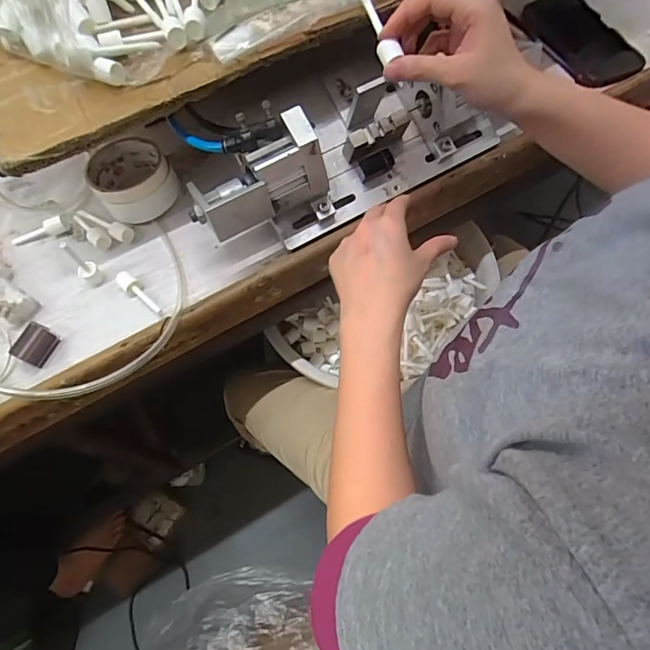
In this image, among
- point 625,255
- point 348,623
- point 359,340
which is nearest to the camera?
point 348,623

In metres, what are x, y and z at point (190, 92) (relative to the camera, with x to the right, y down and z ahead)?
(-0.124, -0.211, 0.406)

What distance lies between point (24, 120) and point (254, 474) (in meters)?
0.907

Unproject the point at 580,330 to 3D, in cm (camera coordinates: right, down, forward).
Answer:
(12.0, 0.3, 21.0)

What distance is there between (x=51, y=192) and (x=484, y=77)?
0.501 meters

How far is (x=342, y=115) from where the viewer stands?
496mm

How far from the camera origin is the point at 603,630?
0.103 meters

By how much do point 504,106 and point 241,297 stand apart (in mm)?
295

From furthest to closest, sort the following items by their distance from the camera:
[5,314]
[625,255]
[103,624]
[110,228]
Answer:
1. [103,624]
2. [110,228]
3. [5,314]
4. [625,255]

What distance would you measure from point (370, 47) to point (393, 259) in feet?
0.974

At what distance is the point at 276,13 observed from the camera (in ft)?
1.354

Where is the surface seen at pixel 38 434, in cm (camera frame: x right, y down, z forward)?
(-31.1, 11.9, 45.8)

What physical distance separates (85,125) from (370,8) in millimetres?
280

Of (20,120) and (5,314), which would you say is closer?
(20,120)

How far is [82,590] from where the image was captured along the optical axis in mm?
908

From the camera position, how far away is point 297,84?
0.510 metres

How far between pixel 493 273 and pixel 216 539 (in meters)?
0.889

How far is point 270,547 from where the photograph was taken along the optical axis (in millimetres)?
1008

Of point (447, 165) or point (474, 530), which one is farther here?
point (447, 165)

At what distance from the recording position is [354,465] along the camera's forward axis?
302 millimetres

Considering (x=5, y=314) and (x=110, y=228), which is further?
(x=110, y=228)

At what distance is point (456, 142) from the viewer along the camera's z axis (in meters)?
0.517

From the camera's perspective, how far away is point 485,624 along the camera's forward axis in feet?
0.436
